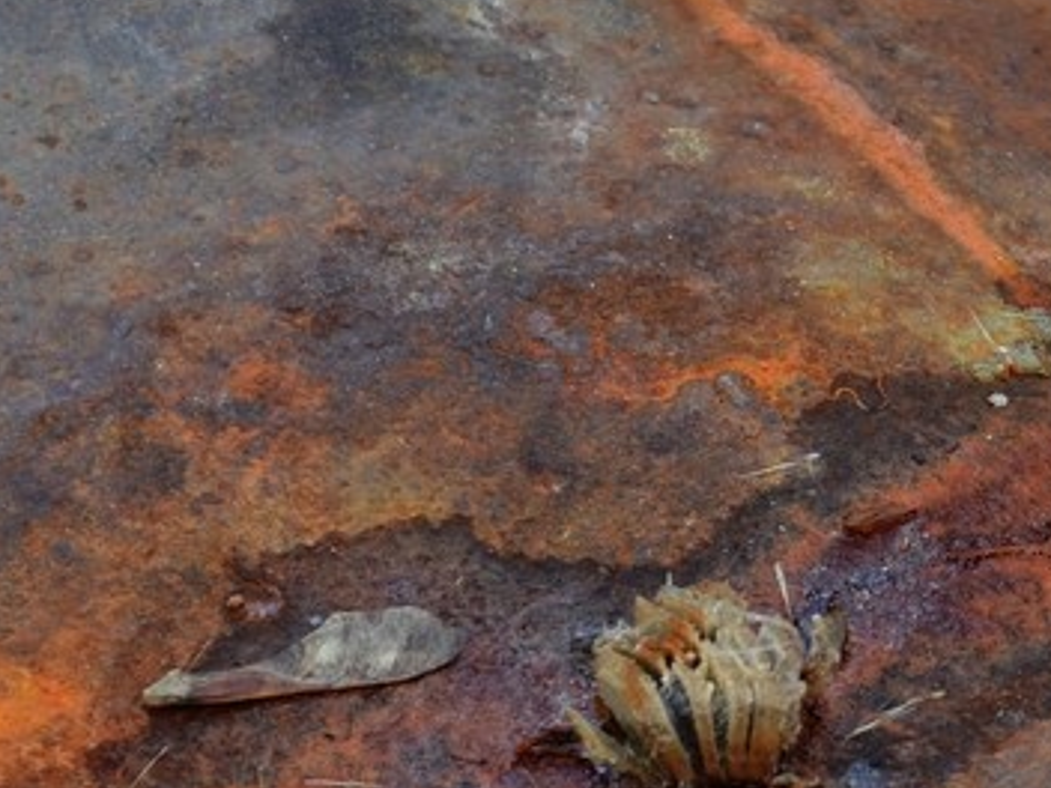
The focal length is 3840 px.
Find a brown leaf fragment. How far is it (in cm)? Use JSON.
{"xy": [320, 661], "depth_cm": 54.4}
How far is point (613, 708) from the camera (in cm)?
53.2
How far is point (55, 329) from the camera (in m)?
0.581
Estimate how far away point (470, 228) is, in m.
0.597
